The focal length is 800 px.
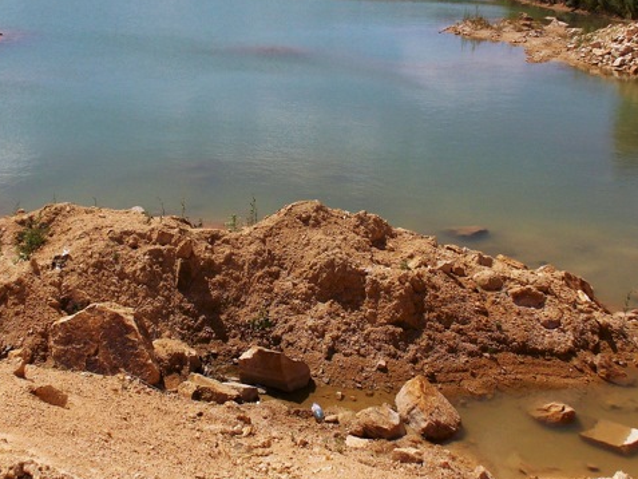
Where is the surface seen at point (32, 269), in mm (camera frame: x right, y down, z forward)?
(-2333, 244, 6379)

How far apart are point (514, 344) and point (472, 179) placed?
5066 mm

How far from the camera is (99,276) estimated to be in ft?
21.5

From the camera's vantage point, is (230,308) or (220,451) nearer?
(220,451)

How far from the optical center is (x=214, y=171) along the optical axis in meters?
11.2

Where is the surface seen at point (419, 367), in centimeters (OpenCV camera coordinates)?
(79, 101, 654)

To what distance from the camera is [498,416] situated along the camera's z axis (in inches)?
245

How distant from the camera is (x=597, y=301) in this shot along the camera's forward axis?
7635 mm

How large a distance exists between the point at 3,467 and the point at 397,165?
8988mm

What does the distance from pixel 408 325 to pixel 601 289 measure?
2.66m

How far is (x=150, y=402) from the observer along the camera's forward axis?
5413mm

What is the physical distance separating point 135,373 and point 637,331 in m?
4.33

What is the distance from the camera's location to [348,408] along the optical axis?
615 centimetres

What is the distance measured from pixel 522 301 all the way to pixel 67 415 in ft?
13.2

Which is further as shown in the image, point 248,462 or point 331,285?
point 331,285

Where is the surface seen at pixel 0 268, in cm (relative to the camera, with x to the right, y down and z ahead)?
(-268, 24, 656)

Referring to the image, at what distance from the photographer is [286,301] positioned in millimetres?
6870

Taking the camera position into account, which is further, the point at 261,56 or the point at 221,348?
the point at 261,56

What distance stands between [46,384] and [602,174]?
9641mm

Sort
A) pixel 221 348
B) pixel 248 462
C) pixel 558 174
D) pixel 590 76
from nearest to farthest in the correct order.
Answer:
1. pixel 248 462
2. pixel 221 348
3. pixel 558 174
4. pixel 590 76

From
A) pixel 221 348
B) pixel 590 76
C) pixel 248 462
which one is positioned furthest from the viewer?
pixel 590 76

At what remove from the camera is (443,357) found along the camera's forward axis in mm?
6638

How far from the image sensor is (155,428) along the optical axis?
5000 mm
